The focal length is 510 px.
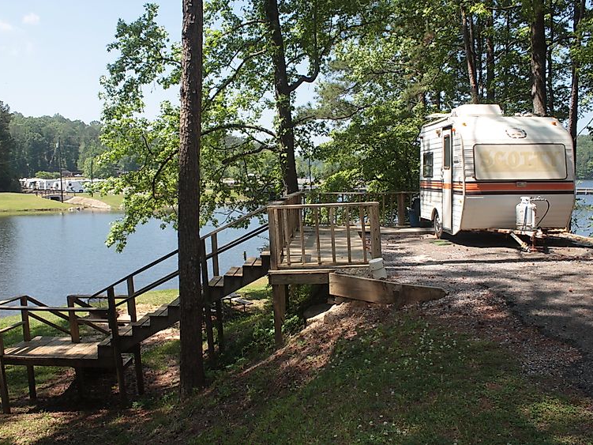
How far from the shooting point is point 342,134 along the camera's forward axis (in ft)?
56.1

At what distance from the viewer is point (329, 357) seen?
597 cm

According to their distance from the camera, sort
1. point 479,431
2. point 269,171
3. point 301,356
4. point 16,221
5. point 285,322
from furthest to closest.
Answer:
point 16,221 → point 269,171 → point 285,322 → point 301,356 → point 479,431

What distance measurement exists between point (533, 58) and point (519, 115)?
3.23m

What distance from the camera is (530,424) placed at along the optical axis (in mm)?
3829

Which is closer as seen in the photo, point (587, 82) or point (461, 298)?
point (461, 298)

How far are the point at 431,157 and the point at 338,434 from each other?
29.6 ft

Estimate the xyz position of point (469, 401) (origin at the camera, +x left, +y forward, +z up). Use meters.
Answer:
(-1.44, 4.30, -1.49)

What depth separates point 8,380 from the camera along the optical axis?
9.24 m

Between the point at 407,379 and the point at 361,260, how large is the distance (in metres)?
3.14

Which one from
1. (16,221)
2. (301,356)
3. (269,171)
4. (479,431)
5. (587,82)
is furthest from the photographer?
(16,221)

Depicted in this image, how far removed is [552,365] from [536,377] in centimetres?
29

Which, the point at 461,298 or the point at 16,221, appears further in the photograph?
the point at 16,221

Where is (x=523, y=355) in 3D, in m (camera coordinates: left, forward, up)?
(-2.17, 4.96, -1.27)

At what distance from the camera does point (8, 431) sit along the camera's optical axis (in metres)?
6.90

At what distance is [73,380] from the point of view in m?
9.03

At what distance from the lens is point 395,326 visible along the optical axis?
6.07 m

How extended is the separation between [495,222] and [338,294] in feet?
15.3

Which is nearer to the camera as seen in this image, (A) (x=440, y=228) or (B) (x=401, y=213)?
(A) (x=440, y=228)

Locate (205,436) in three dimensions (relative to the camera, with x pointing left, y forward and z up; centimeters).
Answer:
(96, 536, -225)

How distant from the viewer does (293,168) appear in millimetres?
13571

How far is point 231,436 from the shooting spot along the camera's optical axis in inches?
203

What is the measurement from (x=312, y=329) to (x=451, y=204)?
16.7ft
